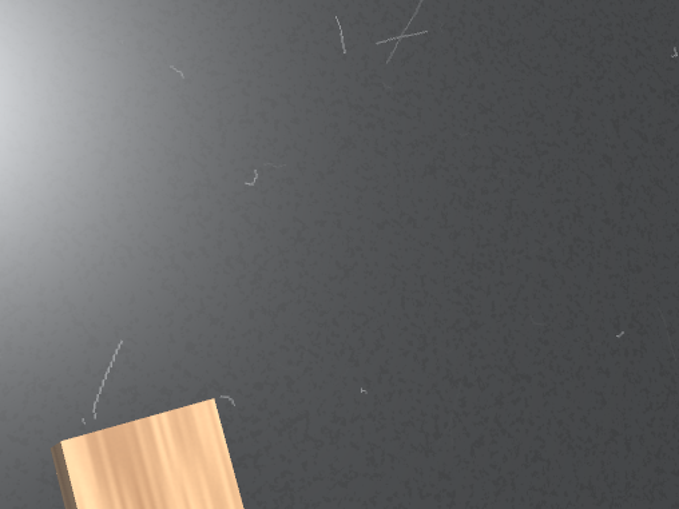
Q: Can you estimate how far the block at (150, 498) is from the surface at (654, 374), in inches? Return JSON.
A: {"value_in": 7.3}
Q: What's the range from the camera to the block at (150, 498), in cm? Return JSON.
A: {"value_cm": 21.0}
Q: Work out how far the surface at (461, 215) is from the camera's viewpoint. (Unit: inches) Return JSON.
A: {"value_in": 11.9}
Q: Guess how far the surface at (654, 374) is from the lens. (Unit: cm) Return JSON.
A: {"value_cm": 31.4}
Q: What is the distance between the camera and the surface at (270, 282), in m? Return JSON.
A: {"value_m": 0.272}
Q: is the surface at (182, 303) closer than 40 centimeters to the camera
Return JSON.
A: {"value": true}
